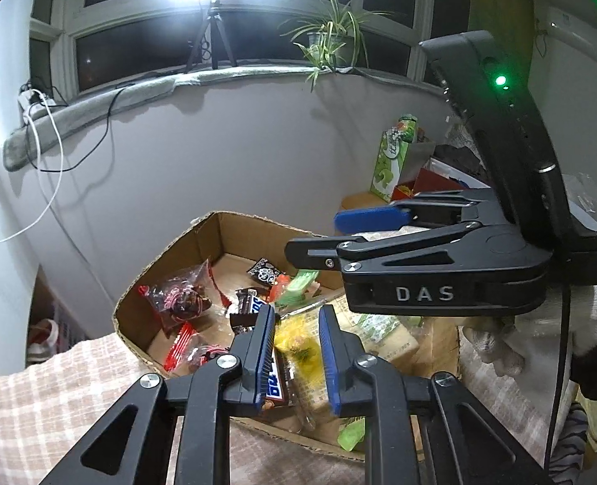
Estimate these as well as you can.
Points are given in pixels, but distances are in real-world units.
How far is the point at (221, 398) from the point at (282, 212)? Round it. Don't use digits. Answer: Seventy-three centimetres.
How far is the point at (452, 165) from the point at (292, 272)? Round it. Don't use digits. Answer: Eighty-seven centimetres.
How far is the point at (252, 217) from the point at (373, 118)? Round it. Don't use digits. Answer: Sixty-seven centimetres.
How far away does the point at (271, 215) sit from the point where this was shot? Round it. Don't use digits. Answer: Seventy-six centimetres.
